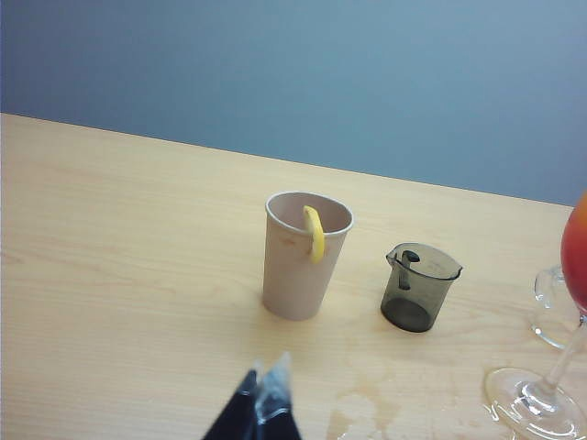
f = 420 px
Q1. Any idea how far the beige paper cup near (294, 281) is from the lemon slice near (313, 222)? Report lengths in m.
A1. roughly 0.067 m

Q2. how long is the beige paper cup
Report lengths in m.
A2. roughly 0.109 m

Q3. Depth reading at the beige paper cup? Report lengths in m.
A3. roughly 0.336 m

Q4. With the gripper opened to 0.08 m, will the beige paper cup fit between the fingers?
A4. yes

